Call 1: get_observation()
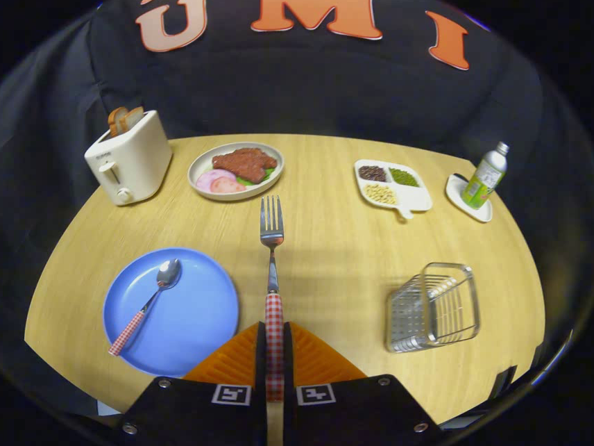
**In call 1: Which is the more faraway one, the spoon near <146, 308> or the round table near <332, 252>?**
The farther one is the round table.

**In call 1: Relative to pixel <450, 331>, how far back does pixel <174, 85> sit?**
Depth difference is 30.8 cm.

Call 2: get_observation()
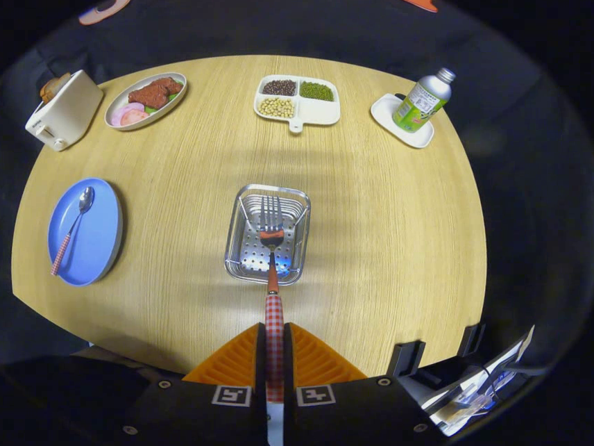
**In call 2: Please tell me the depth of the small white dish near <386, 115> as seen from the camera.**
About 38.6 cm.

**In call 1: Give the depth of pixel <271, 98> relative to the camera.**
Around 59.9 cm.

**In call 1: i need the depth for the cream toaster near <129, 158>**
It's 31.5 cm away.

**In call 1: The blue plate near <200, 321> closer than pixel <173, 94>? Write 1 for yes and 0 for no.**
1

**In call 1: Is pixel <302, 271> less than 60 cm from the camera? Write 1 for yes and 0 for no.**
1

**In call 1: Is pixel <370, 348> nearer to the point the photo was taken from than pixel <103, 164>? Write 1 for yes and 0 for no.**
1

